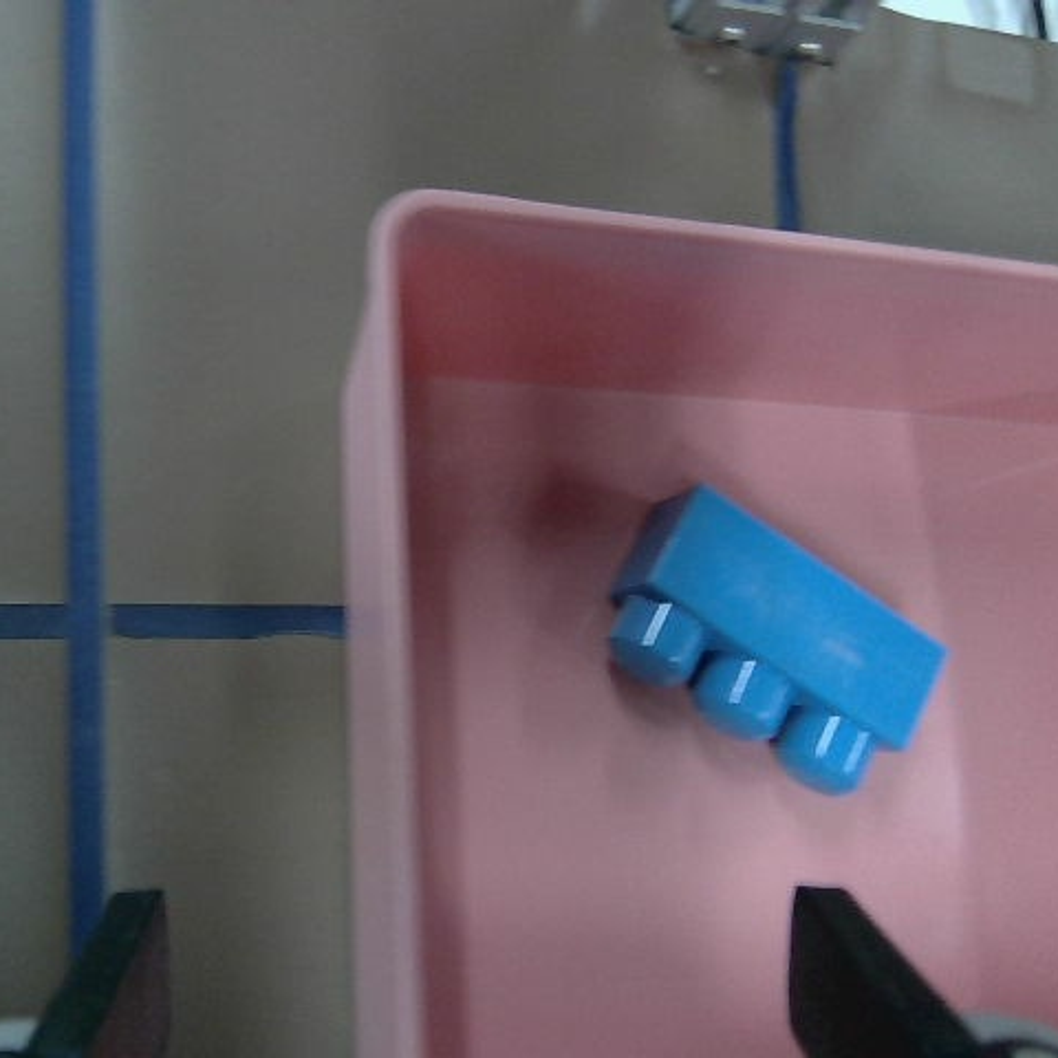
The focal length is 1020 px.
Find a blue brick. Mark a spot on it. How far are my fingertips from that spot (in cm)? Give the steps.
Where the fingertips would meet: pixel (484, 899), depth ~ 16.0 cm
Blue brick: pixel (803, 655), depth ~ 31.3 cm
Forward = object depth - fingertip depth = 31.3 - 16.0 = 15.3 cm
Right of the fingertips ~ 11.0 cm
Down from the fingertips ~ -2.0 cm
Total distance = sqrt(forward**2 + right**2 + down**2) = sqrt(15.3**2 + 11.0**2 + (-2.0)**2) = 18.9 cm
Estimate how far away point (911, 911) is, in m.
0.340
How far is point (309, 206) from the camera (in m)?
0.334
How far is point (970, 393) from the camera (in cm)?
35.4
